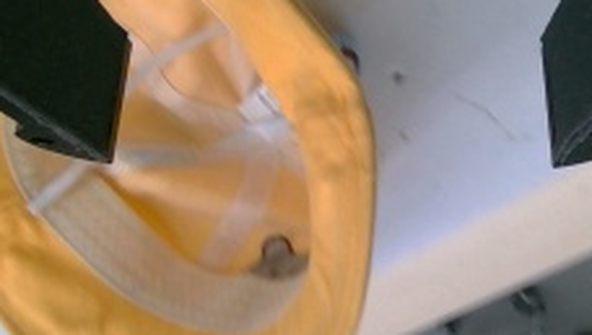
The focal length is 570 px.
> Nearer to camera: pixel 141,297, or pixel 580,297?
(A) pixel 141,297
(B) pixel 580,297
A
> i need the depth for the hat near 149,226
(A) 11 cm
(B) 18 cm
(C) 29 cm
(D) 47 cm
C
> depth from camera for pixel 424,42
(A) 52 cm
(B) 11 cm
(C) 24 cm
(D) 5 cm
C
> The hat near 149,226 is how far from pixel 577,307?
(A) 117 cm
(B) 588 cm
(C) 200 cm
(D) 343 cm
A
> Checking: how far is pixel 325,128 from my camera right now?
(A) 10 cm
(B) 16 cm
B
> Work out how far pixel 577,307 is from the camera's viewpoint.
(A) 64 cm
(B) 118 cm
B
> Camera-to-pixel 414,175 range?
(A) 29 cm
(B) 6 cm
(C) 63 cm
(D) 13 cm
A
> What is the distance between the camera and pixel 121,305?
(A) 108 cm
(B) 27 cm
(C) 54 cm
B
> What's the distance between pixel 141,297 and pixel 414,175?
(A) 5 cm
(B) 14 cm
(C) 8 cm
B
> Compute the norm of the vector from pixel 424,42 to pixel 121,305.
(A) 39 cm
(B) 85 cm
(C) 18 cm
C
